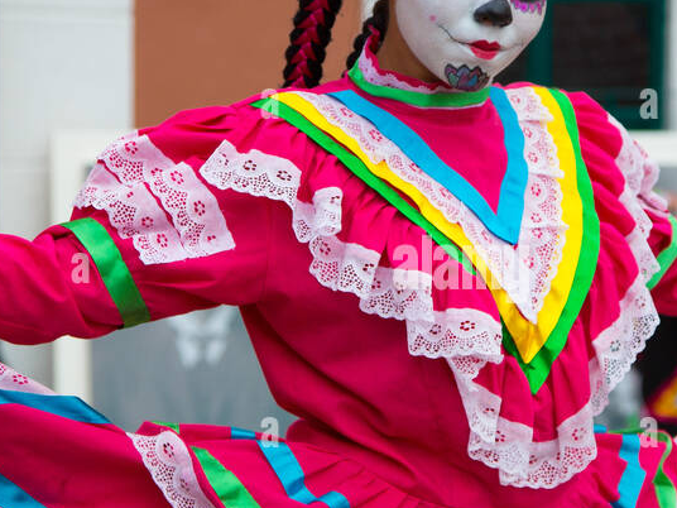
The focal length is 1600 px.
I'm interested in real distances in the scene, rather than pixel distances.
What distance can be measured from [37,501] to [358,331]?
0.47 meters

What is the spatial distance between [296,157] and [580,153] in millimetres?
442

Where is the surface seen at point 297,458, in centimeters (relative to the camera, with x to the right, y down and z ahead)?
(-5, 27, 210)

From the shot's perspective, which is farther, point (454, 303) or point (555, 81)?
point (555, 81)

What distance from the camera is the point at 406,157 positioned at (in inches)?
84.3

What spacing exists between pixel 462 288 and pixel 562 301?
16 cm

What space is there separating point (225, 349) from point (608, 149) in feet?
10.4

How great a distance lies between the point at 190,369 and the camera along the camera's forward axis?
5.39 metres

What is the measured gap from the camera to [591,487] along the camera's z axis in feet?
7.12

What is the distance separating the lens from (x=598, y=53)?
6.02m

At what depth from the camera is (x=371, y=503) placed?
2.06 metres

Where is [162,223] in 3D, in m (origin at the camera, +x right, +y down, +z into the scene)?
(-0.22, -0.04, 2.06)

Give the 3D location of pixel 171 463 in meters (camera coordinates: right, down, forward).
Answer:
(-0.22, 0.27, 2.11)

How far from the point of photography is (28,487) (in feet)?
6.87

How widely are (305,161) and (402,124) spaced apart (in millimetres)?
154

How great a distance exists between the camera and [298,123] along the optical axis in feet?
7.05

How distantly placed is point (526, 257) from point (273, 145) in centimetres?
37

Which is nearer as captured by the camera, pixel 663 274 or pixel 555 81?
pixel 663 274

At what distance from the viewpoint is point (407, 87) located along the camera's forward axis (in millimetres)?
2202

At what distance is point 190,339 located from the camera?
5.39m
